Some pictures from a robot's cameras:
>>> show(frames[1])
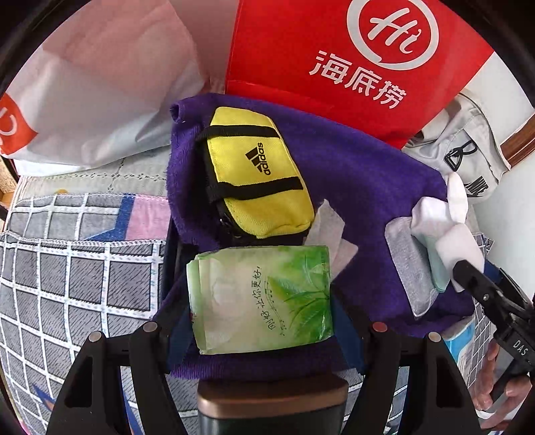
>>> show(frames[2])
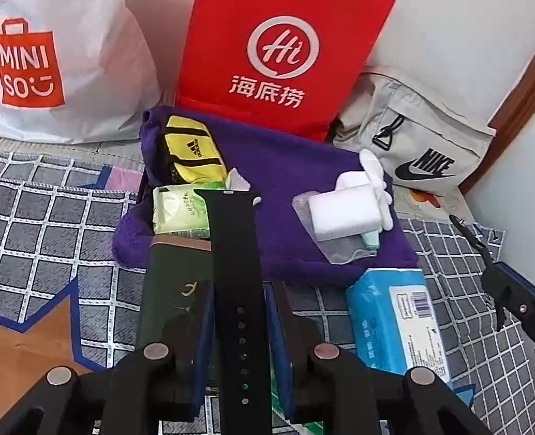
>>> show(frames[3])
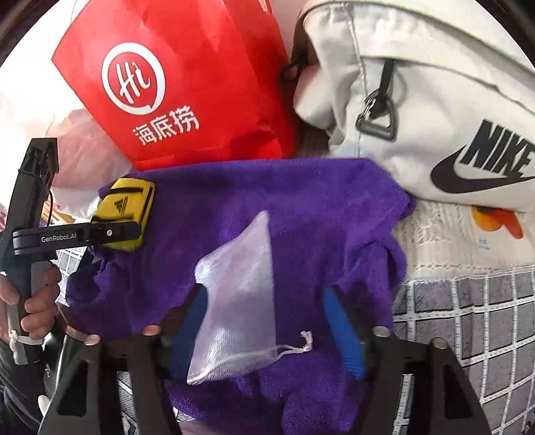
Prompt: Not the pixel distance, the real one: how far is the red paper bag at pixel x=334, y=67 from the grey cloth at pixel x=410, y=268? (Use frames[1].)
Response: About 20.1 cm

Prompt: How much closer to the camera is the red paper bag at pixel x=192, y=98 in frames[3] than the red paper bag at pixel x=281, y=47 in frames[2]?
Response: 17.7 cm

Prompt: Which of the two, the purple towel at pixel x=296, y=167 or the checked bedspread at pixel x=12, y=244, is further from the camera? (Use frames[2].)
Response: The purple towel

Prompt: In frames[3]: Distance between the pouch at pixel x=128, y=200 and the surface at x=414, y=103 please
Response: About 30.3 cm

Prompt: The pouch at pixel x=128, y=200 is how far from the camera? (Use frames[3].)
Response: About 22.8 cm

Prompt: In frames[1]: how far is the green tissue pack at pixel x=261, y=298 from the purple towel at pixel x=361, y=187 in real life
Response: About 16.3 cm

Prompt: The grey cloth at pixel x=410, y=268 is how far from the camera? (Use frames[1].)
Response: About 17.1 cm

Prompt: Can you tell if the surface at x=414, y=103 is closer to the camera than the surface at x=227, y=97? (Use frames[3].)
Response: Yes

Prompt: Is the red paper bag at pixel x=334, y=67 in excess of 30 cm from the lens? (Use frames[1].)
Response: No

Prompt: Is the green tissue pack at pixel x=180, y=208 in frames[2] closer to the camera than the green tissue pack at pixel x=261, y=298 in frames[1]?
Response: No

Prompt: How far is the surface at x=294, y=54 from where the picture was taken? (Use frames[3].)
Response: About 18.1 cm

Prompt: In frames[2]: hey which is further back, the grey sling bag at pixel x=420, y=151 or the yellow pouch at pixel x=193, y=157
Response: The grey sling bag

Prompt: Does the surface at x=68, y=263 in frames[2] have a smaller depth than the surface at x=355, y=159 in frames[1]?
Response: No

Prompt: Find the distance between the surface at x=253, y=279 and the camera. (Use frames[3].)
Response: About 14.3 cm

